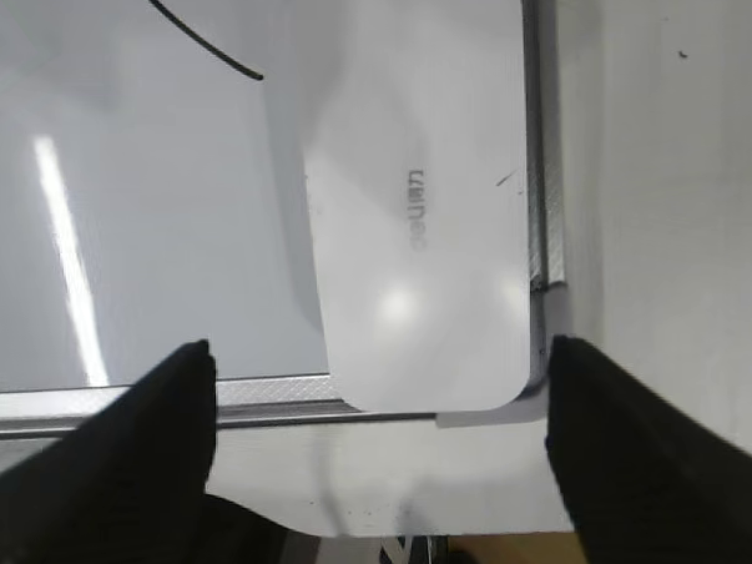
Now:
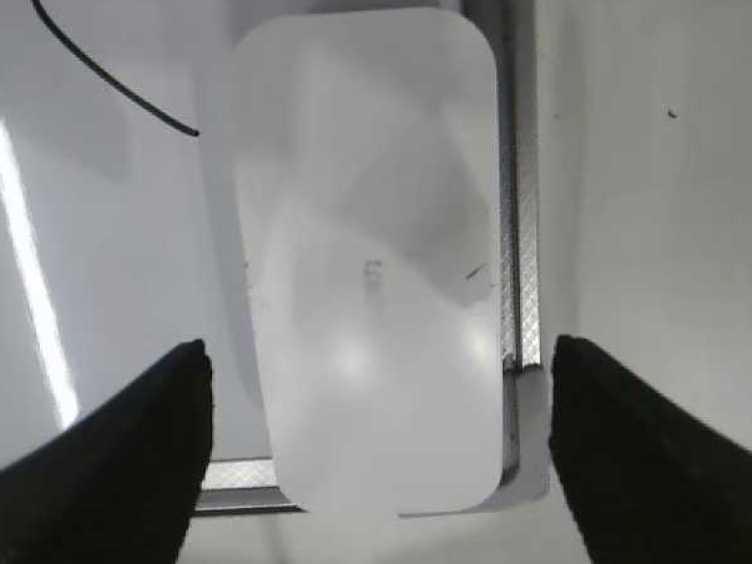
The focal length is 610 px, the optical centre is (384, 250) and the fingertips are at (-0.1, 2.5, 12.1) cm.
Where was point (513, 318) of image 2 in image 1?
[540, 241]
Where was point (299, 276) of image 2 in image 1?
[351, 186]
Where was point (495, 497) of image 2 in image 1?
[520, 407]
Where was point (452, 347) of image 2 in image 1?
[484, 257]
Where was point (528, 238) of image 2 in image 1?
[552, 166]
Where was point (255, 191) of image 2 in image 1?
[312, 109]
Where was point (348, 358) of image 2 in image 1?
[393, 270]
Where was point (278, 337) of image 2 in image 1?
[333, 243]
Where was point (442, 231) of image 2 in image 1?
[475, 141]
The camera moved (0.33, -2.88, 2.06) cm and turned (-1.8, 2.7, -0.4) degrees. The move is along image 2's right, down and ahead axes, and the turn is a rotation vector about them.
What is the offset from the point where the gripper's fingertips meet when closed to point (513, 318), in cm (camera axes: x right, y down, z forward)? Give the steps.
Match in image 1: (540, 241)
Lens distortion: small
Without the rotation = (540, 241) rotated by (1.8, -2.7, 0.4) degrees = (510, 223)
Disparity in y = 223 - 318 = -95 px
Pixels from centre = 223 - 250 = -27 px
Depth = (focal length · move down - pixels from centre · move ahead) / disparity = (610 · (-2.88) - (-27) · 2.06) / (-95) = (-1756.8 - (-55.62)) / (-95) = -1701.18 / (-95) = 17.9 cm
Right of the camera = (x - centre x) · depth / focal length = (513 - 384) · 17.9 / 610 = 3.8 cm
Down from the camera = (y - centre y) · depth / focal length = (318 - 250) · 17.9 / 610 = 2.0 cm
From the fingertips = (right, down, depth) - fingertips = (3.8, 2.0, 17.9) - (-0.1, 2.5, 12.1) = (3.9, -0.5, 5.8) cm
Between the fingers? no
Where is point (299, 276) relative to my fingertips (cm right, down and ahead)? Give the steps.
Match in image 1: (351, 186)
Lens distortion: small
Without the rotation = (351, 186) rotated by (1.8, -2.7, 0.4) degrees = (322, 166)
Disparity in y = 166 - 276 = -110 px
Pixels from centre = 166 - 250 = -84 px
Depth = (focal length · move down - pixels from centre · move ahead) / disparity = (610 · (-2.88) - (-84) · 2.06) / (-110) = (-1756.8 - (-173.04)) / (-110) = -1583.76 / (-110) = 14.4 cm
Right of the camera = (x - centre x) · depth / focal length = (299 - 384) · 14.4 / 610 = -2.0 cm
Down from the camera = (y - centre y) · depth / focal length = (276 - 250) · 14.4 / 610 = 0.6 cm
From the fingertips = (right, down, depth) - fingertips = (-2.0, 0.6, 14.4) - (-0.1, 2.5, 12.1) = (-1.9, -1.9, 2.3) cm
Between the fingers? no
